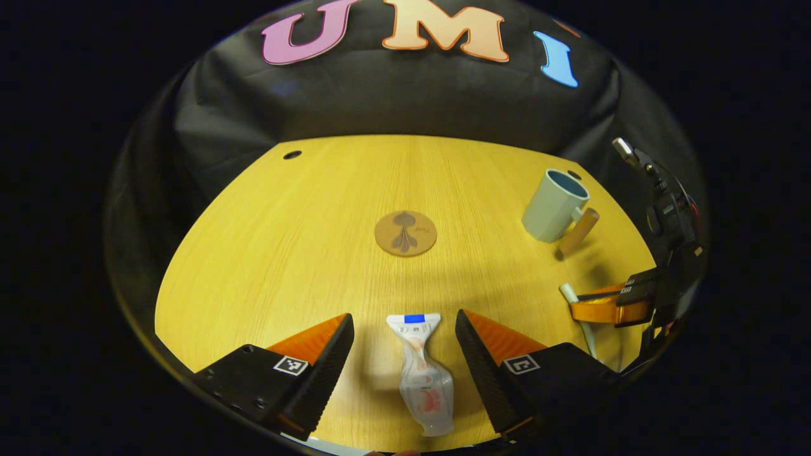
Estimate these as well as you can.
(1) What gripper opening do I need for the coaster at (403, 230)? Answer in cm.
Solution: About 8.2 centimeters across.
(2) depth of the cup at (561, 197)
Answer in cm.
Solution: I'd say 19.4 centimeters.
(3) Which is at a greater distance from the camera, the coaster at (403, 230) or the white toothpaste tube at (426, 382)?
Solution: The coaster lies farther out.
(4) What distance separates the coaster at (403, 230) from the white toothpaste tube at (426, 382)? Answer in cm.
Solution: Somewhere around 20.7 centimeters.
